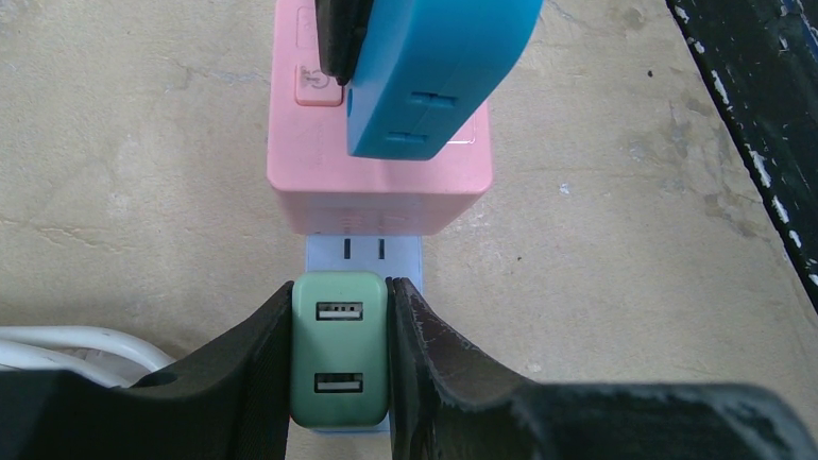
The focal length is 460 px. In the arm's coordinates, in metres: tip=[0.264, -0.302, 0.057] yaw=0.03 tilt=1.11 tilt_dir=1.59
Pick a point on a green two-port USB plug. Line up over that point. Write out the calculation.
Green two-port USB plug: pixel (339, 352)
Spot straight below the gripper: (350, 287)
Error right in the picture ≈ -0.002 m
Error up in the picture ≈ -0.020 m
Picture right, in the arm's axes = (cos(yaw), sin(yaw)) = (cos(0.03), sin(0.03)) = (1.000, 0.030)
Picture up, in the arm's axes = (-sin(yaw), cos(yaw)) = (-0.030, 1.000)
Move = error right * picture right + error up * picture up = -0.002 * (1.000, 0.030) + (-0.020) * (-0.030, 1.000) = (-0.001, -0.020) m
Goal = tip + move = (0.264, -0.302) + (-0.001, -0.020) = (0.263, -0.322) m
Length of the move = sqrt((-0.001)^2 + (-0.020)^2) = 0.02002 m
Lined up already (within 0.02 m)? 0.02002 >= 0.02, so no
